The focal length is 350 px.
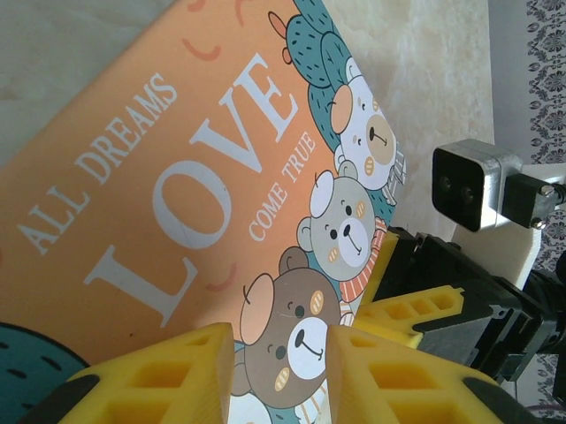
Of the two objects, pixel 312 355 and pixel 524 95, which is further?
pixel 524 95

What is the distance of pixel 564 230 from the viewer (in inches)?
22.06

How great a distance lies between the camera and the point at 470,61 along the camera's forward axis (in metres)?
0.468

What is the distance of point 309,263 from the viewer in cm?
12.9

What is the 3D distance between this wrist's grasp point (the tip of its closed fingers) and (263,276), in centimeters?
2.5

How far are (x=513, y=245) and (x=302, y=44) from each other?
0.151 m

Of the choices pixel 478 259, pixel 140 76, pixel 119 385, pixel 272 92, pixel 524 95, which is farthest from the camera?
pixel 524 95

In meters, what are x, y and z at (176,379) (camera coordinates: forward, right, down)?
(0.073, -0.021, 0.035)

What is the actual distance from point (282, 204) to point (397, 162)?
0.084m

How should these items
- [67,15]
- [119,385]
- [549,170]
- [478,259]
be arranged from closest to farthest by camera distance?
[119,385]
[67,15]
[549,170]
[478,259]

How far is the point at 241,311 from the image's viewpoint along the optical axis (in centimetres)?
10.7

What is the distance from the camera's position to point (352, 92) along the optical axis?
14.7 cm

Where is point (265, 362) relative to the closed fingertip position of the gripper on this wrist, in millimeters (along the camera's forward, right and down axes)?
(20, -5, 14)

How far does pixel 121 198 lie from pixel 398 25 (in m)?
0.336

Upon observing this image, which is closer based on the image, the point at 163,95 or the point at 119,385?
the point at 119,385

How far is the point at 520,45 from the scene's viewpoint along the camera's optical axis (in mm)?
552

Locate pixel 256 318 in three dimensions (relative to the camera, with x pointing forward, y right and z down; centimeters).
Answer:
(11.1, -0.7, 3.3)

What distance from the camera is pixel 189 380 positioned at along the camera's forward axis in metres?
0.063

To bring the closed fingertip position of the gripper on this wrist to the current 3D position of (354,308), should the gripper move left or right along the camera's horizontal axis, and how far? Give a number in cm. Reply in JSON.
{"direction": "right", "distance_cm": 3.2}

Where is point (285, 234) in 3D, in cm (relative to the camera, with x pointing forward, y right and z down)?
(11.9, 0.3, 0.7)

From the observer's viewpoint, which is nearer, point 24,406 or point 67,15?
point 24,406

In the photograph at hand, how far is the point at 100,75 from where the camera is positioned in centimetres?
7.8

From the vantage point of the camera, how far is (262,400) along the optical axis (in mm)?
113

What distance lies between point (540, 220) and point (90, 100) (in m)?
0.194

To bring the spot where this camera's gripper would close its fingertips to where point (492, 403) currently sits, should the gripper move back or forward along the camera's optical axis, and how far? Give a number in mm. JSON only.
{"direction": "back", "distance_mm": 37}

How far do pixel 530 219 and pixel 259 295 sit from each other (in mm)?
140

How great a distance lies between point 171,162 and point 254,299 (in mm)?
50
